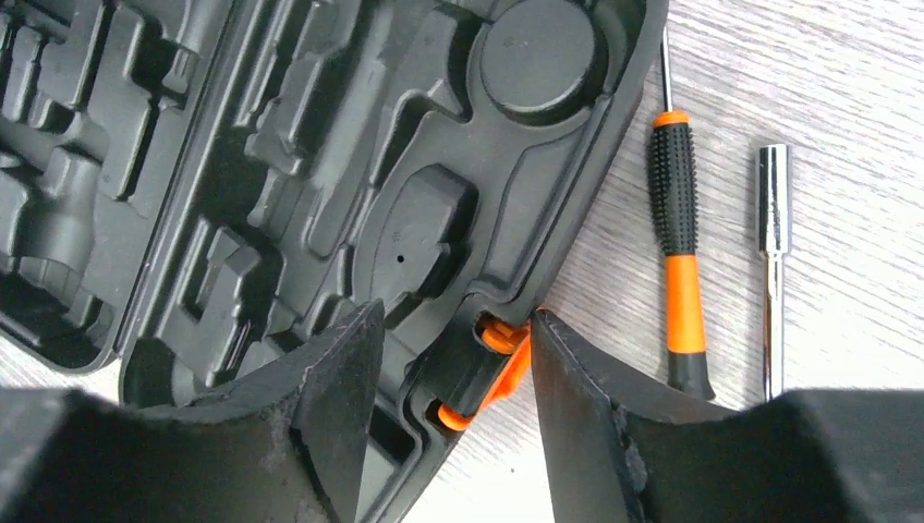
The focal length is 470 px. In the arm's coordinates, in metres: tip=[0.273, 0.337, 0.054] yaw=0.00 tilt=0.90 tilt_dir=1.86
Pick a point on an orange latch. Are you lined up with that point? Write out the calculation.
Orange latch: pixel (505, 338)
Spot straight below the gripper: (455, 316)
Gap right in the image ≈ 0.019 m
Gap up in the image ≈ -0.004 m
Image right, in the arm's axes = (cos(yaw), sin(yaw)) = (cos(0.00), sin(0.00)) = (1.000, 0.000)
Image up, in the arm's axes = (-sin(yaw), cos(yaw)) = (0.000, 1.000)
Move = gap right × image right + gap up × image up = 0.019 × (1.000, 0.000) + (-0.004) × (0.000, 1.000) = (0.019, -0.004) m
New position = tip + move = (0.273, 0.337) + (0.019, -0.004) = (0.292, 0.333) m
Distance to move = √(0.019² + (-0.004)²) = 0.019 m
Lined up (within 0.02 m)? 0.019 < 0.02, so yes
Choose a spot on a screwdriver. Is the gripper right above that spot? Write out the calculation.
Screwdriver: pixel (671, 163)
Spot straight below the gripper: (455, 316)
Gap right in the image ≈ 0.065 m
Gap up in the image ≈ 0.049 m
Image right, in the arm's axes = (cos(yaw), sin(yaw)) = (cos(0.00), sin(0.00)) = (1.000, 0.000)
Image up, in the arm's axes = (-sin(yaw), cos(yaw)) = (0.000, 1.000)
Move = gap right × image right + gap up × image up = 0.065 × (1.000, 0.000) + 0.049 × (0.000, 1.000) = (0.065, 0.049) m
New position = tip + move = (0.273, 0.337) + (0.065, 0.049) = (0.338, 0.386) m
Distance to move = √(0.065² + 0.049²) = 0.081 m
Lined up (within 0.02 m)? 0.081 ≥ 0.02, so no
